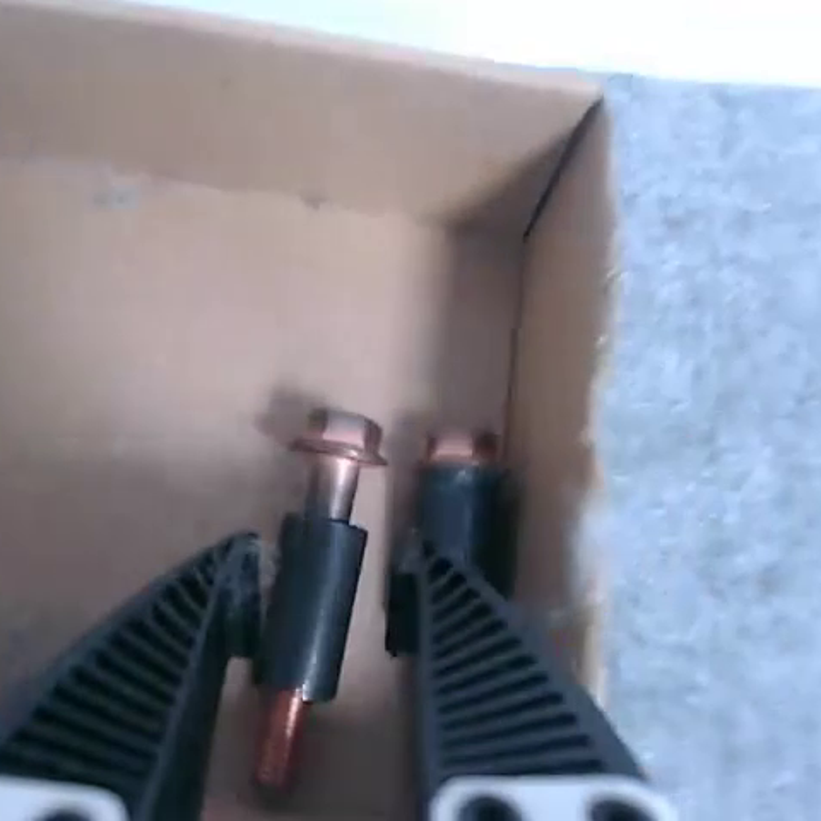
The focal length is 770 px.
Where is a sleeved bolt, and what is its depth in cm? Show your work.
Pixel: (310, 608)
Endpoints: (280, 787), (345, 413)
Apparent span = sqrt((345 - 280)^2 + (787 - 413)^2) = 380 px
Physical span: about 7.7 cm
Depth = focal length * physical span / apparent span = 770 * 7.7 / 380 = 15.6 cm
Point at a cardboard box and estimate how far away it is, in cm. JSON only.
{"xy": [219, 101], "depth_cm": 17.2}
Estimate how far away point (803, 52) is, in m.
0.218
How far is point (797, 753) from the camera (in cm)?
16.4
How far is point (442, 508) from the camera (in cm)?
16.1
